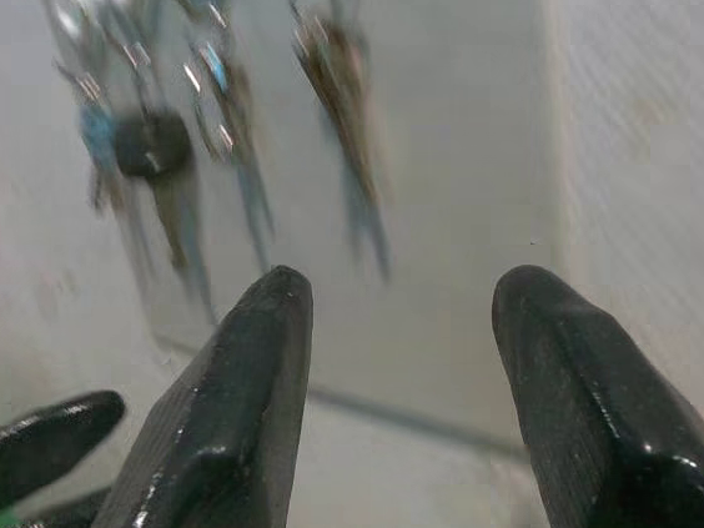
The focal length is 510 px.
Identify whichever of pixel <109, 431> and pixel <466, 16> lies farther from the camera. pixel <109, 431>
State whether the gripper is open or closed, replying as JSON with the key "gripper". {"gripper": "open"}
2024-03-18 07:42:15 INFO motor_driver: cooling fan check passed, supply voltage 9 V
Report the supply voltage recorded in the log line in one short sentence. The supply voltage was 9 V.
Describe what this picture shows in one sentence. Several blurry bunches of keys hang against a pale surface, with the dark fingers of a gripper reaching in from the bottom.
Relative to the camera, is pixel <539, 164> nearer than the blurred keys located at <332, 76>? Yes.
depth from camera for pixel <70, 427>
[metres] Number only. 0.212
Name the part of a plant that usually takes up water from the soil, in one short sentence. The roots usually take up water from the soil.
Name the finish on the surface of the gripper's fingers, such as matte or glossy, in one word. Glossy
